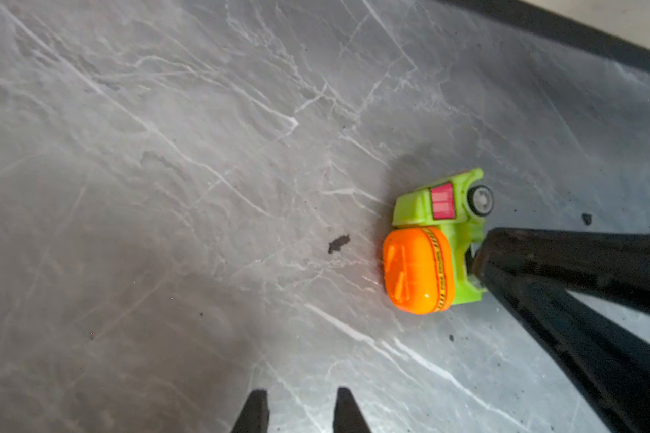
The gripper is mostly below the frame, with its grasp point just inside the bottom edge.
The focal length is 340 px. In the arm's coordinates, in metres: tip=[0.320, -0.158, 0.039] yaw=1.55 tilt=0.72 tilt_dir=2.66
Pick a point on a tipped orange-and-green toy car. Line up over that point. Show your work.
Tipped orange-and-green toy car: at (433, 253)
Going straight down, the gripper lands at: (269, 382)
Gap right in the picture ≈ 0.051 m
Gap up in the picture ≈ 0.041 m
Picture right, in the arm's axes = (cos(yaw), sin(yaw)) = (cos(1.55), sin(1.55)) = (0.021, 1.000)
Picture up, in the arm's axes = (-sin(yaw), cos(yaw)) = (-1.000, 0.021)
Move = gap right × picture right + gap up × picture up = 0.051 × (0.021, 1.000) + 0.041 × (-1.000, 0.021) = (-0.040, 0.052) m
New position = tip + move = (0.320, -0.158) + (-0.040, 0.052) = (0.280, -0.106) m
Length of the move = √((-0.040)² + 0.052²) = 0.066 m
Lined up before the move (within 0.02 m)? 0.066 ≥ 0.02, so no
